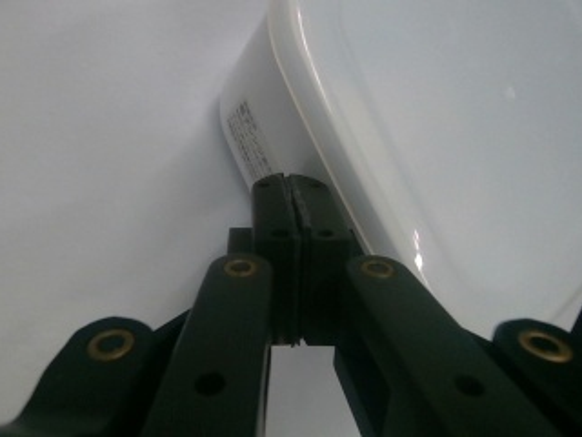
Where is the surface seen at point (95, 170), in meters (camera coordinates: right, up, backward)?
(-0.062, 0.015, -0.119)

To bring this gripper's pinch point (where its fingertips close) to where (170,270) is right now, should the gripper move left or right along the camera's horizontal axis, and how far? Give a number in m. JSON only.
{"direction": "left", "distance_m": 0.035}

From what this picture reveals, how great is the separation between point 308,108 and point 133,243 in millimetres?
71

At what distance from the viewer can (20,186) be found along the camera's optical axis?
10.9 centimetres

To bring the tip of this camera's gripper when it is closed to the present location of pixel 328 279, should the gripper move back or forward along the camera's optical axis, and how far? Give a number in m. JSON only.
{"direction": "back", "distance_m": 0.027}

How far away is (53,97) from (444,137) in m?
0.113

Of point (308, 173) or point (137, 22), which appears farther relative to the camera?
point (137, 22)

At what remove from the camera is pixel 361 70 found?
89 mm

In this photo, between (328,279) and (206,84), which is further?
(206,84)

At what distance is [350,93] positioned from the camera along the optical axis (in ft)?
0.286

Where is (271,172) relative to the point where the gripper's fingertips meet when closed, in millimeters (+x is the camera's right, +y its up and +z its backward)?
(-2, 9, -5)

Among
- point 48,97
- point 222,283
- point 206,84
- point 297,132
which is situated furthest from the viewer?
point 206,84

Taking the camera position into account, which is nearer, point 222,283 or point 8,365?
point 222,283

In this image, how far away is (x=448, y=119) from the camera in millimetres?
96

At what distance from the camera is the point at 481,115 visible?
0.101 metres

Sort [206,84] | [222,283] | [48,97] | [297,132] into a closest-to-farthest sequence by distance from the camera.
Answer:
[222,283] < [297,132] < [48,97] < [206,84]

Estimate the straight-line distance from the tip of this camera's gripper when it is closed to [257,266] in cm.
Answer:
3.5

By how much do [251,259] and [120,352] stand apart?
0.030m

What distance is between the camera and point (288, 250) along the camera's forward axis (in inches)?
3.17

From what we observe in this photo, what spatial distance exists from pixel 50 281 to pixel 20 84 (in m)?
0.060

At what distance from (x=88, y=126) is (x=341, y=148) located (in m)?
0.084

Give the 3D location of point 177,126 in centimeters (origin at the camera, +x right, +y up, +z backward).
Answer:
(-4.0, 3.2, -13.5)

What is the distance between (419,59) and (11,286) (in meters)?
0.122

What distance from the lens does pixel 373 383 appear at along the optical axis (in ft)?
0.221

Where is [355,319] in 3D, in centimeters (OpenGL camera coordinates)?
(1.1, -1.8, -7.2)

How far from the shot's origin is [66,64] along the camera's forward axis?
0.120 meters

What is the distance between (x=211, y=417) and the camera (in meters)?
0.045
